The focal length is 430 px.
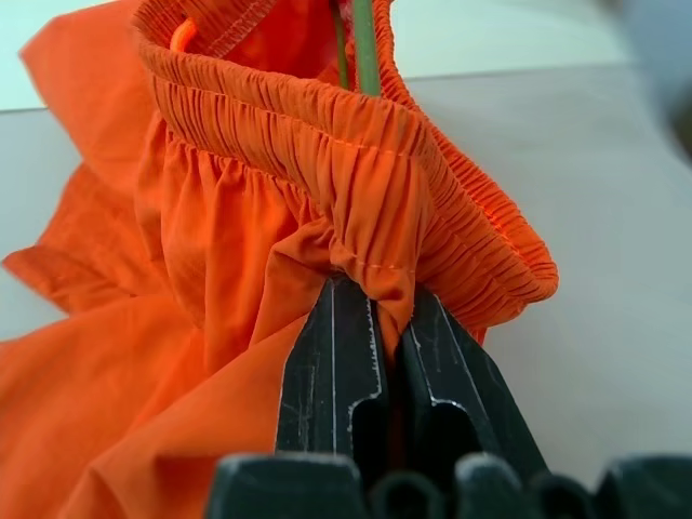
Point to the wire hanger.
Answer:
[367,44]

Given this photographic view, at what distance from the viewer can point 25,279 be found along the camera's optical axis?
0.761ft

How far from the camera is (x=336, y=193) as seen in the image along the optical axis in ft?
0.236

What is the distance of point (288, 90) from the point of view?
76 mm

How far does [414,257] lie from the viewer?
0.235ft

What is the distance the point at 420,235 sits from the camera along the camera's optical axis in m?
0.071

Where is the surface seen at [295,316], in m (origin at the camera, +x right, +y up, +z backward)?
(-0.010, -0.013, -0.098)

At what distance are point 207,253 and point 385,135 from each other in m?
0.068

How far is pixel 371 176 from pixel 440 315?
0.98 inches

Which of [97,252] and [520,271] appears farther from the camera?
[97,252]

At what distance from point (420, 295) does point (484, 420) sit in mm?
23

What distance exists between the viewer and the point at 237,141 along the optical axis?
9.8 centimetres

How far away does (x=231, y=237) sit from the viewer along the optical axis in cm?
11.4

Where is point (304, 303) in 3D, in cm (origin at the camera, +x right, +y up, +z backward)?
(-0.8, -1.0, -9.7)

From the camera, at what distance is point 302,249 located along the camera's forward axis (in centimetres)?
8.8

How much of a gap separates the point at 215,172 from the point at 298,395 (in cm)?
7.5

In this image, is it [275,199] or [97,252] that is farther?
[97,252]

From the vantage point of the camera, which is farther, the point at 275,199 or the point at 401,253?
the point at 275,199
